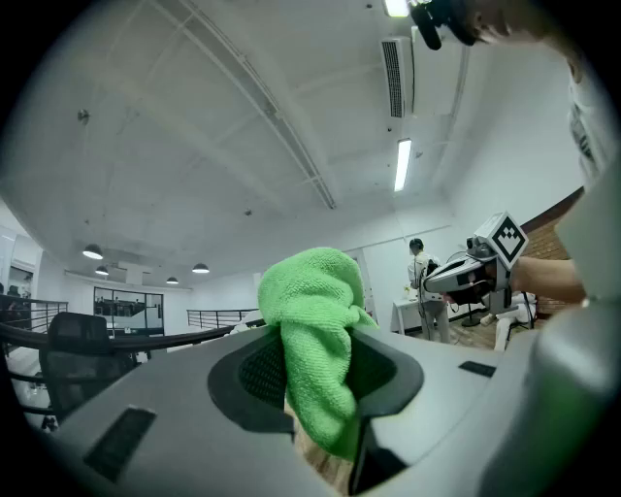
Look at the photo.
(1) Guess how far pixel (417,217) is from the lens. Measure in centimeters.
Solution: Approx. 317.6 centimeters.
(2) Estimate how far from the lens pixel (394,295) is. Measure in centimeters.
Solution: Approx. 309.6 centimeters.
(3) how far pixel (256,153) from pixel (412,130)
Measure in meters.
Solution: Approx. 2.775 meters.
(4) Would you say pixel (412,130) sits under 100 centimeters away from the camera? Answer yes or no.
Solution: No.
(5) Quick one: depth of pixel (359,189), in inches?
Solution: Approx. 137.4 inches.
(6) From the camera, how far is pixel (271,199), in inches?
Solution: Approx. 134.2 inches.
